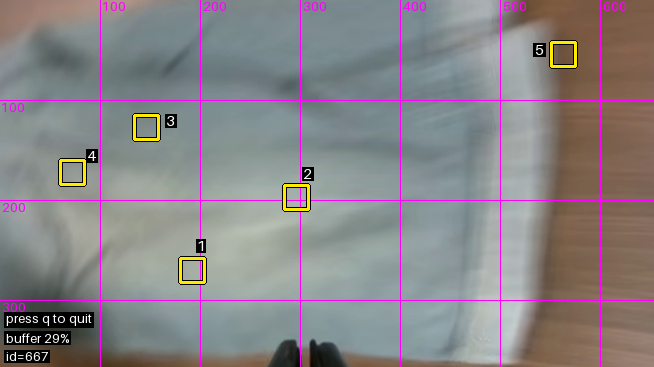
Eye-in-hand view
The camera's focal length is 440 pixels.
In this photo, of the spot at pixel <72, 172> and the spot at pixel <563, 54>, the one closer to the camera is the spot at pixel <563, 54>.
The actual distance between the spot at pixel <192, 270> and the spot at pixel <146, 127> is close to 0.110 m.
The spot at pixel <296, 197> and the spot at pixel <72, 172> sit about 0.185 m from each other.
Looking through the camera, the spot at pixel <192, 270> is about 0.324 m away.
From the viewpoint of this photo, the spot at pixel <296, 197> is 0.290 m away.
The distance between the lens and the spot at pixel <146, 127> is 0.310 m.
